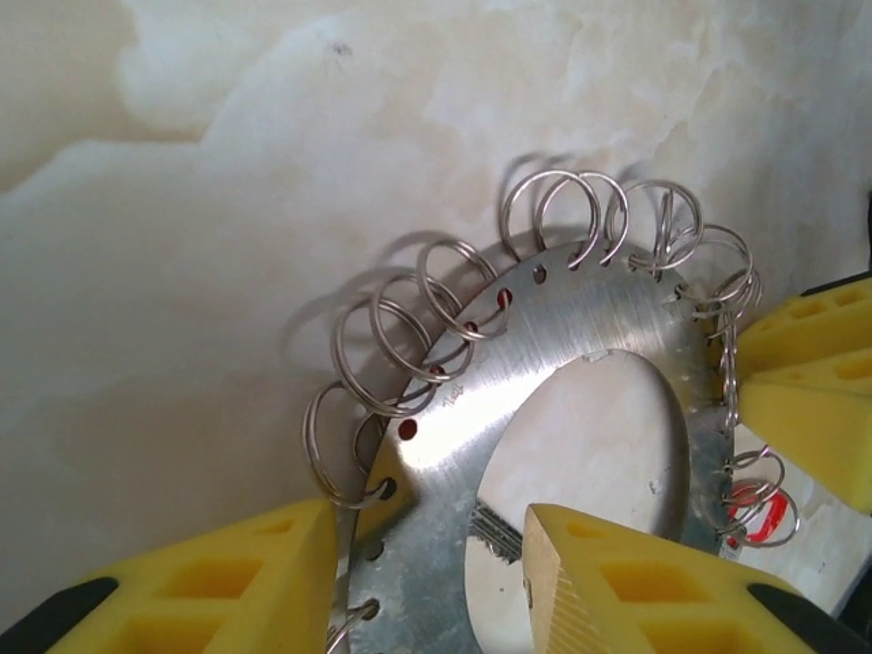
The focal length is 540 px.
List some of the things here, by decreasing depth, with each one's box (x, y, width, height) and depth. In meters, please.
- silver metal ring: [725, 478, 56, 32], 0.196 m
- silver metal ring: [718, 501, 46, 34], 0.184 m
- silver metal ring: [676, 225, 79, 92], 0.177 m
- silver metal ring: [625, 180, 79, 94], 0.151 m
- silver metal ring: [578, 170, 51, 96], 0.139 m
- oval metal plate: [349, 245, 384, 409], 0.131 m
- silver metal ring: [499, 169, 102, 93], 0.128 m
- silver metal ring: [417, 238, 91, 103], 0.114 m
- silver metal ring: [326, 598, 53, 56], 0.105 m
- silver metal ring: [331, 296, 106, 121], 0.100 m
- silver metal ring: [302, 382, 89, 128], 0.099 m

